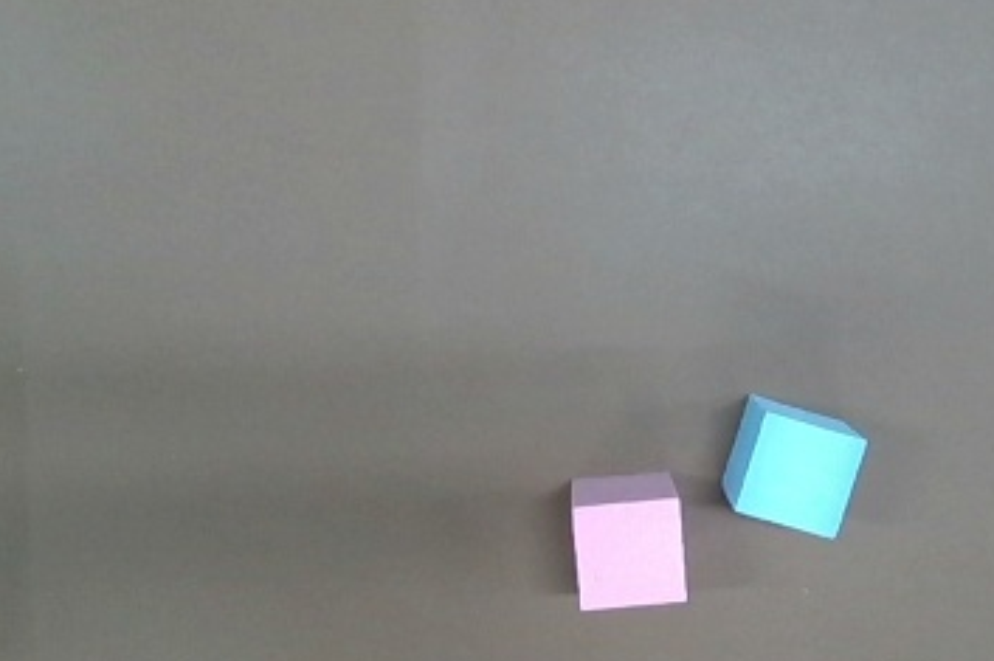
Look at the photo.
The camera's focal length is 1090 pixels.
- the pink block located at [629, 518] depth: 606 millimetres
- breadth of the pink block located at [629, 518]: 59 millimetres
